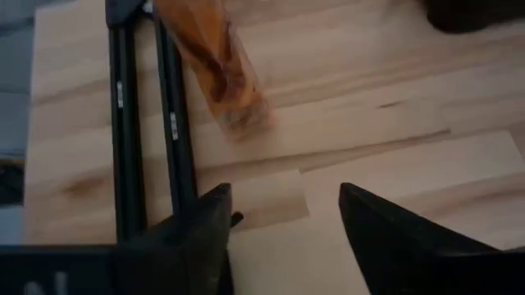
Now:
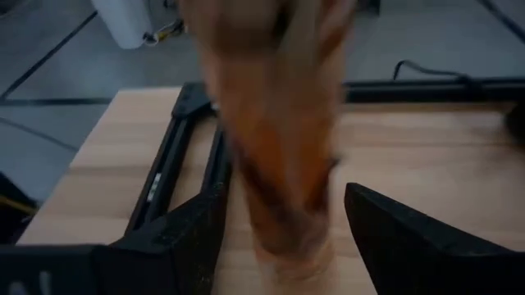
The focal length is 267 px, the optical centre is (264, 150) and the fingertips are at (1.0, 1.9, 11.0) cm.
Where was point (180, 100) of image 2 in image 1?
[110, 7]
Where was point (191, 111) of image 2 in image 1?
[125, 19]
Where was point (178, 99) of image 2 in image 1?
[107, 7]
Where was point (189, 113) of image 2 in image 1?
[124, 21]
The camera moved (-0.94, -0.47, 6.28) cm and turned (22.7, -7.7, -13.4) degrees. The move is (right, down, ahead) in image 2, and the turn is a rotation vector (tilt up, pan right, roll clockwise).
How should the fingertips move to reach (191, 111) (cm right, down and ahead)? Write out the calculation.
Match in image 1: (125, 19)
Lens distortion: small
With the camera's turn undone = (125, 19) rotated by (-22.7, 7.7, 13.4) degrees = (198, 117)
Shift in x = 198 − 191 = 7 px, too small to triangulate
Estimated depth ≈ 29.3 cm
Right of the camera = (x − centre x) × depth / focal length = (191 − 264) × 29.3 / 267 = -8.0 cm
Down from the camera = (y − centre y) × depth / focal length = (111 − 150) × 29.3 / 267 = -4.3 cm
Offset = (right, down, depth) − fingertips = (-8.0, -4.3, 29.3) − (1.0, 1.9, 11.0) = (-9.0, -6.2, 18.3) cm
Would closing now pinch that exact spot? no
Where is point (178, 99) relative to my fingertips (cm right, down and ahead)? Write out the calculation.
Match in image 1: (107, 7)
Lens distortion: small
With the camera's turn undone = (107, 7) rotated by (-22.7, 7.7, 13.4) degrees = (187, 106)
Shift in x = 187 − 178 = 9 px, too small to triangulate
Estimated depth ≈ 30.7 cm
Right of the camera = (x − centre x) × depth / focal length = (178 − 264) × 30.7 / 267 = -9.9 cm
Down from the camera = (y − centre y) × depth / focal length = (99 − 150) × 30.7 / 267 = -5.9 cm
Offset = (right, down, depth) − fingertips = (-9.9, -5.9, 30.7) − (1.0, 1.9, 11.0) = (-10.9, -7.8, 19.7) cm
Would closing now pinch that exact spot? no
